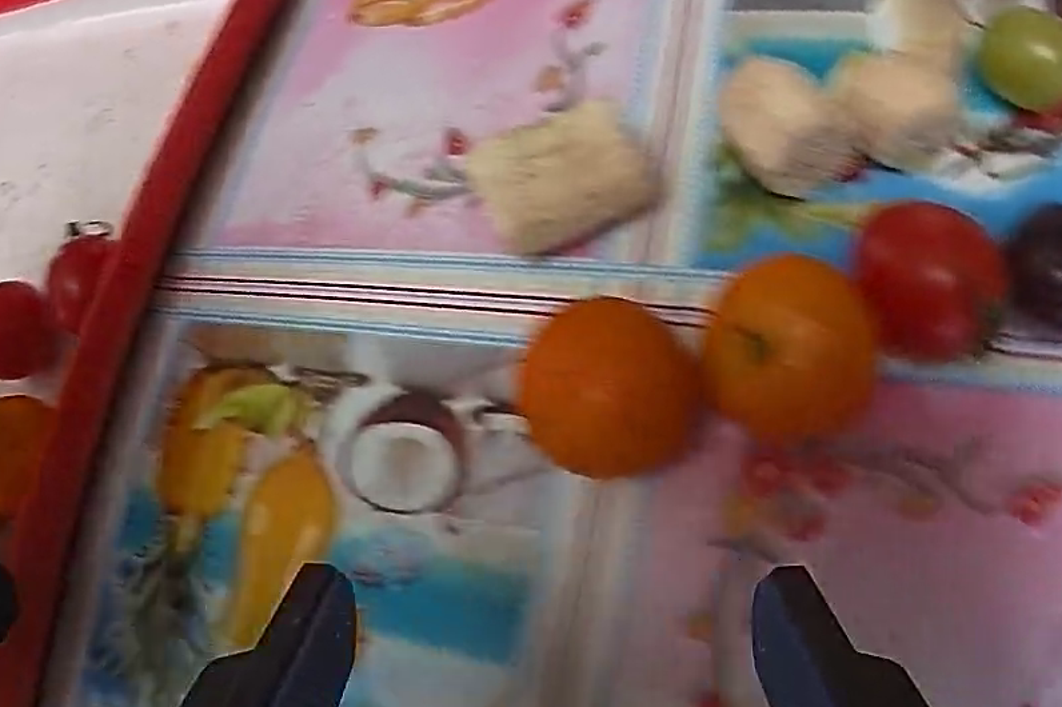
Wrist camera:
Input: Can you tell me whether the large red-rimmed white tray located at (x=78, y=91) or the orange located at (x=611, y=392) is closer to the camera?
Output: The orange
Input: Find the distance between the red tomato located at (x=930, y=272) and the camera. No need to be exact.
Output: About 14cm
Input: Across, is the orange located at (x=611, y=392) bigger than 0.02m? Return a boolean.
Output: True
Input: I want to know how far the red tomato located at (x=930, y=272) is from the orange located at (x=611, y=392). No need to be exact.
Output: About 6cm
